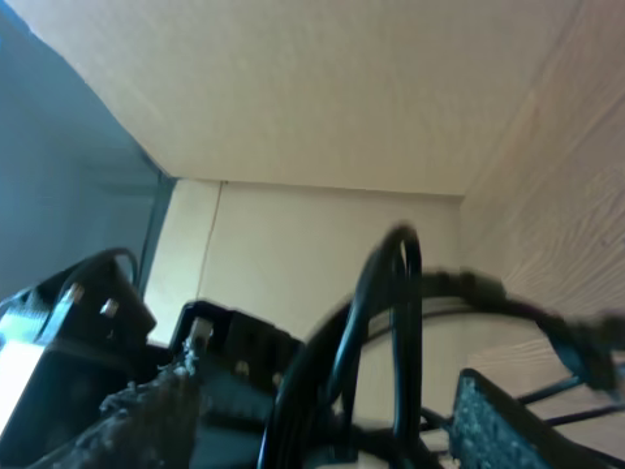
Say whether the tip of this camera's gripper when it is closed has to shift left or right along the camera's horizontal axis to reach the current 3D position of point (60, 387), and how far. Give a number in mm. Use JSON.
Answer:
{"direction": "left", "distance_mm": 100}

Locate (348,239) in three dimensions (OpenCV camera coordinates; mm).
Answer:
(99, 12, 1150)

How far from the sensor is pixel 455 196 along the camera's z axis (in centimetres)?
111.8

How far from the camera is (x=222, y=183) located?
49.23 inches

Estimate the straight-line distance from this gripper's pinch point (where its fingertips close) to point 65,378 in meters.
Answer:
0.12

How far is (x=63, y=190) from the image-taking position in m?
3.44

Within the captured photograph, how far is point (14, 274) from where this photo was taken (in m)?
3.11

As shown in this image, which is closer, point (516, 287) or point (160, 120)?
point (516, 287)

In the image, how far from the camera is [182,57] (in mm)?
688

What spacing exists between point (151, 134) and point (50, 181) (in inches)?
112.27

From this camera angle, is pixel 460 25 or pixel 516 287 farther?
pixel 516 287

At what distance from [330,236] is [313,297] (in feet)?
0.57

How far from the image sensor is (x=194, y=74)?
727mm

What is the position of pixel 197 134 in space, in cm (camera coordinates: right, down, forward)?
(-25.1, -21.8, 93.6)

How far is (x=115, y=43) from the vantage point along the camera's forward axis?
0.67 metres

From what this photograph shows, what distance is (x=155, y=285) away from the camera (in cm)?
121.4

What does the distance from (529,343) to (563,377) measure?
0.11 meters

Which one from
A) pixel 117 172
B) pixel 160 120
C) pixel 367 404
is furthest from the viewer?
pixel 117 172

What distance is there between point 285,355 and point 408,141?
0.70 metres

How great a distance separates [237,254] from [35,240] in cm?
276.9

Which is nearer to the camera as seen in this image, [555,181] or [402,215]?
[555,181]

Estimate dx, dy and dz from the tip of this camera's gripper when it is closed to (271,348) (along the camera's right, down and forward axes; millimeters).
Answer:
(-26, 27, 135)

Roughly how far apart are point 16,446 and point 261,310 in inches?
38.84

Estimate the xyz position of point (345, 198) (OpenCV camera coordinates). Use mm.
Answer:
(96, -101, 1194)

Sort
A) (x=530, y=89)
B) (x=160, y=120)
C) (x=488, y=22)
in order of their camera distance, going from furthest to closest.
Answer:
(x=160, y=120) → (x=530, y=89) → (x=488, y=22)

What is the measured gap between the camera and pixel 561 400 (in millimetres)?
512

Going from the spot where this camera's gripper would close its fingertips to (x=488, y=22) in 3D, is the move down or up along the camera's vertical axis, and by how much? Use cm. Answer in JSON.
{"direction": "up", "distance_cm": 31.2}
